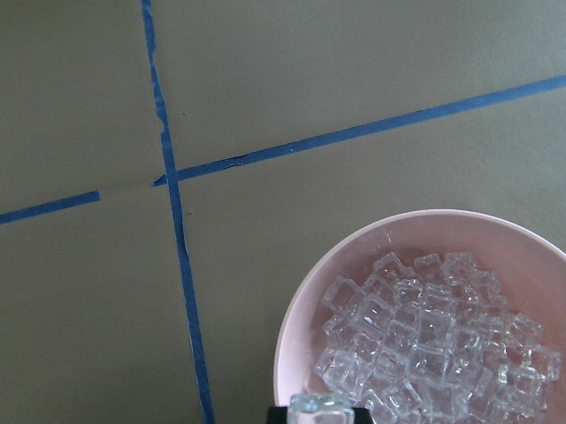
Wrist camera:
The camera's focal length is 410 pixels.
**Under 59 cm from the camera, pixel (148, 56)? Yes or no?**
yes

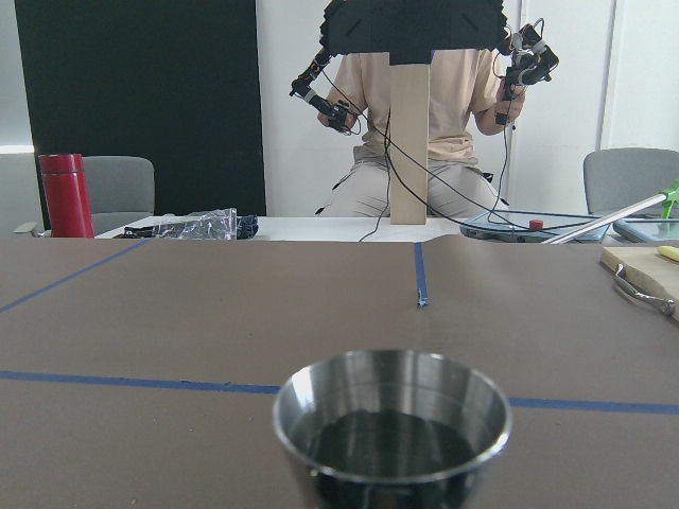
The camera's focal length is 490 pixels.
**Under 19 cm from the camera, pixel (405, 400)? Yes or no?**
yes

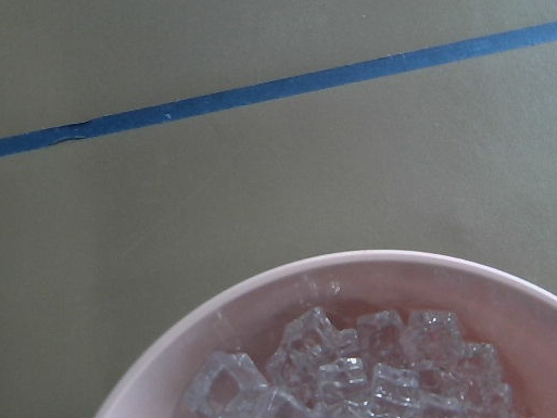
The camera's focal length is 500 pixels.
**Under 10 cm from the camera, pixel (101, 102)? Yes or no?**
no

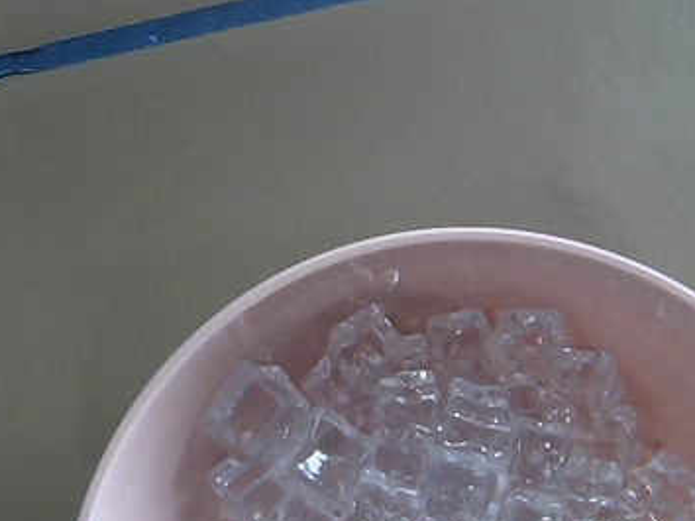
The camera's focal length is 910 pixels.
**Under 26 cm from the camera, pixel (144, 34)? Yes or no?**
no

